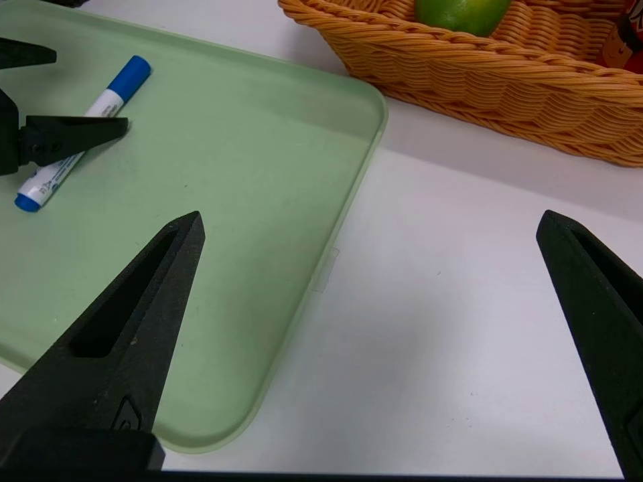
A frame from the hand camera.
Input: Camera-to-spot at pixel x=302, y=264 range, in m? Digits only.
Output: 0.272
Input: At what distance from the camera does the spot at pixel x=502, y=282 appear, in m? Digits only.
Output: 0.258
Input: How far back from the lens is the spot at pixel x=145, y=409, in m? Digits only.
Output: 0.082
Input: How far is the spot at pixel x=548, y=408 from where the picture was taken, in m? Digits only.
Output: 0.225
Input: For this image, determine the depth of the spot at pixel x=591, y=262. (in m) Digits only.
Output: 0.094
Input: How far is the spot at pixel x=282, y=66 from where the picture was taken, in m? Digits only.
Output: 0.340
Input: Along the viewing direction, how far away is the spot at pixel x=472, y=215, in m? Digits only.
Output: 0.279
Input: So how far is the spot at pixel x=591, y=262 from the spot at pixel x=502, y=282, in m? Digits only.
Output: 0.172
